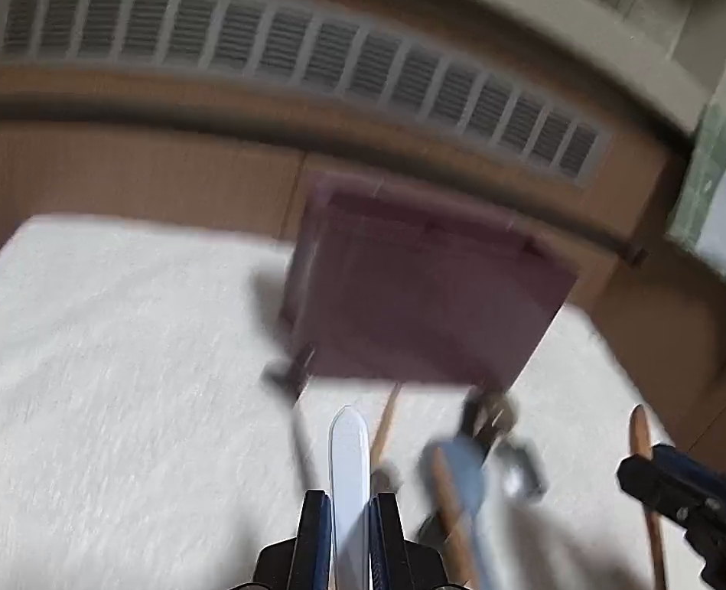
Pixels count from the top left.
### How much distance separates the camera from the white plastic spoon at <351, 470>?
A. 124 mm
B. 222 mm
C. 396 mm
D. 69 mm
A. 124 mm

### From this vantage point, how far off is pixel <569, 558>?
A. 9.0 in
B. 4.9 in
A. 9.0 in

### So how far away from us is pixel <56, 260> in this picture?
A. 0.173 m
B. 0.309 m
B. 0.309 m

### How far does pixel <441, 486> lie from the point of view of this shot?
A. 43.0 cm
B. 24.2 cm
B. 24.2 cm

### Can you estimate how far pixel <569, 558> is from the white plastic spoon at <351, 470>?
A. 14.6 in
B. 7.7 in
B. 7.7 in

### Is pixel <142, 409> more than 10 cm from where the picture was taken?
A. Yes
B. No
A. Yes

